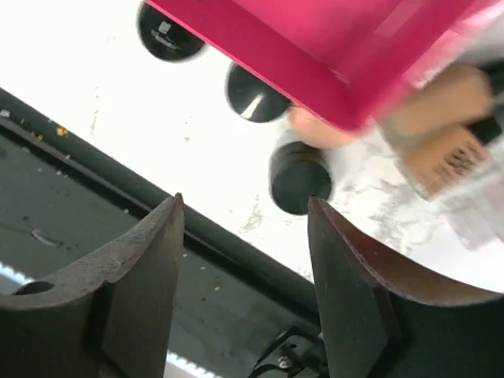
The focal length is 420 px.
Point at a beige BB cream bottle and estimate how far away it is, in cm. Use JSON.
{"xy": [438, 163], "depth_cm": 28.1}
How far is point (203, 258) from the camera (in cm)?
36.1
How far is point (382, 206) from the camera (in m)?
0.335
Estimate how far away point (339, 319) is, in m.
0.095
